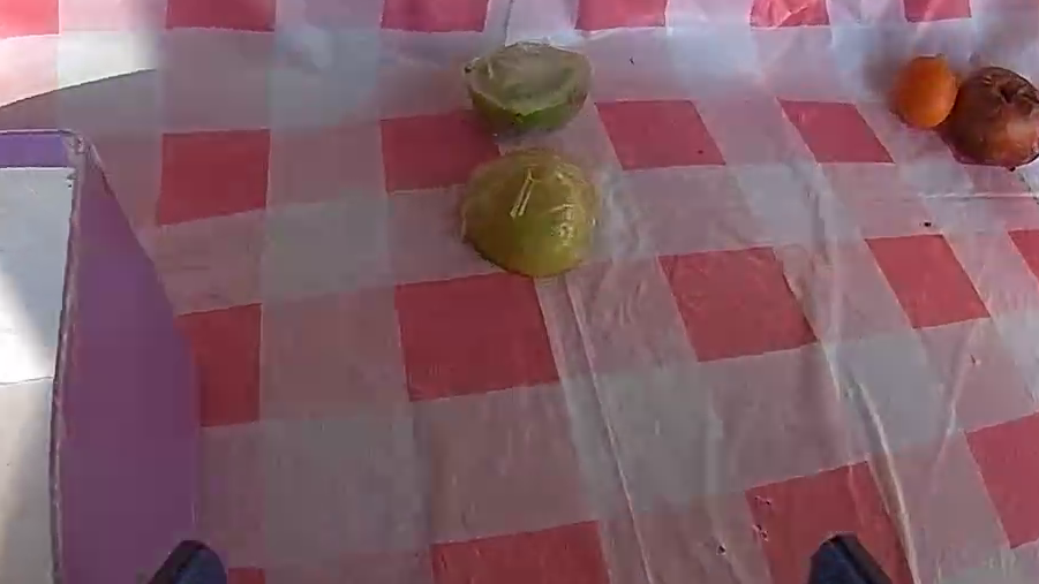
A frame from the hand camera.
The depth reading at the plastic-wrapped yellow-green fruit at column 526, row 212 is 0.28m.
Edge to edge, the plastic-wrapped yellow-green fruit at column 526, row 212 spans 0.06m.
